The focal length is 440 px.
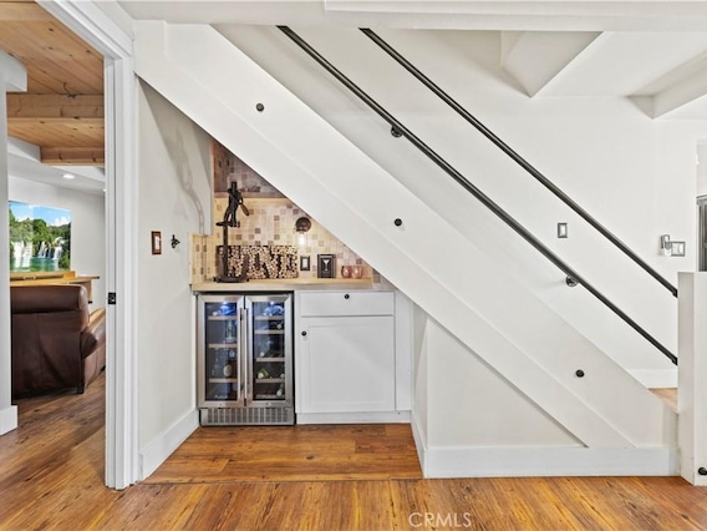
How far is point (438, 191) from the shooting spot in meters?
3.48

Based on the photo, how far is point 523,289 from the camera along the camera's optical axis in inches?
89.8

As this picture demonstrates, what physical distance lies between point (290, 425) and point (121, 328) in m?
1.34

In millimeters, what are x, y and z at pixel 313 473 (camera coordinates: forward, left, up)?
(2374, 215, -1113)

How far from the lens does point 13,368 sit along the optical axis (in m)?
3.65

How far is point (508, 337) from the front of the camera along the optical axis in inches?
90.3

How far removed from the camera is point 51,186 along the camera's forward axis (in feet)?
26.3

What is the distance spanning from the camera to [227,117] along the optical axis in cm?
235

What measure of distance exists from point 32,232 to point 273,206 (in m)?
6.12

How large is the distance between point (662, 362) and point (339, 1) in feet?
11.8

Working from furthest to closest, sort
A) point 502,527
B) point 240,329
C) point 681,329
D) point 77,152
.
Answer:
point 77,152
point 240,329
point 681,329
point 502,527

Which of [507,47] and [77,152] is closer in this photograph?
[507,47]

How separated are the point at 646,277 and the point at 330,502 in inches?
121

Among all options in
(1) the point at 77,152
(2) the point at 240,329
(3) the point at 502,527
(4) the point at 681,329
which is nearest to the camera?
(3) the point at 502,527

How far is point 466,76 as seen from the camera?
11.3 ft

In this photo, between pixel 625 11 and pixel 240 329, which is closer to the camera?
pixel 625 11

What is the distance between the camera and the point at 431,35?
344cm

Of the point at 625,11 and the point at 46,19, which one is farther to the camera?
the point at 46,19

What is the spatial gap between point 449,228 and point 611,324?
84.1 inches

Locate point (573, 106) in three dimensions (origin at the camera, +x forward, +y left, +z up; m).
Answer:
(3.47, -1.77, 1.28)

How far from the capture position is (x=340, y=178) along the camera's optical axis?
2.32m

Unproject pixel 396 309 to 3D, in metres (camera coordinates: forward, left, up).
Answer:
(3.05, -0.30, -0.31)

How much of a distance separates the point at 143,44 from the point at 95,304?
791cm
